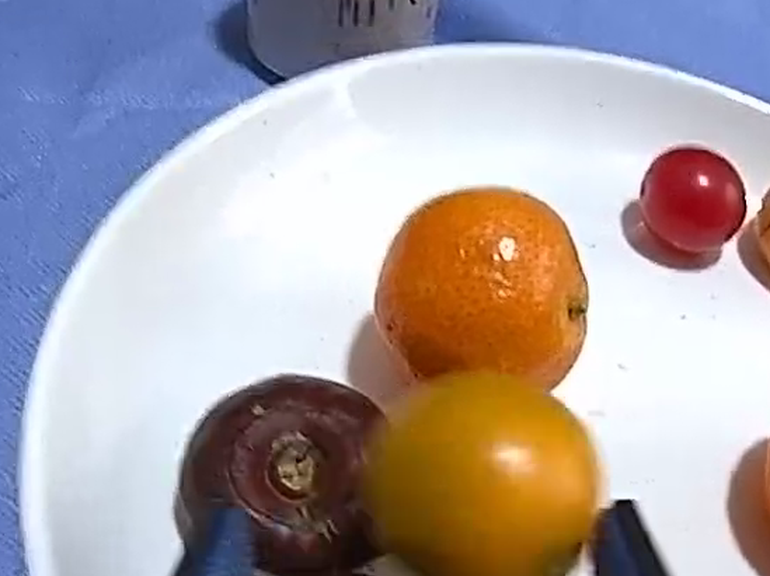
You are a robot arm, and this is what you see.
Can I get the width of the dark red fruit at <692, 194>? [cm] approximately 3.0 centimetres
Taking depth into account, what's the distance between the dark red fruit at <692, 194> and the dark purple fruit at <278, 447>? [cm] approximately 13.3 centimetres
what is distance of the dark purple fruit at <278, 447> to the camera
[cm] approximately 15.2 centimetres
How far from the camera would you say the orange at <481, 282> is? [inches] approximately 6.4 inches
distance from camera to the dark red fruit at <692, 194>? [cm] approximately 22.2 centimetres
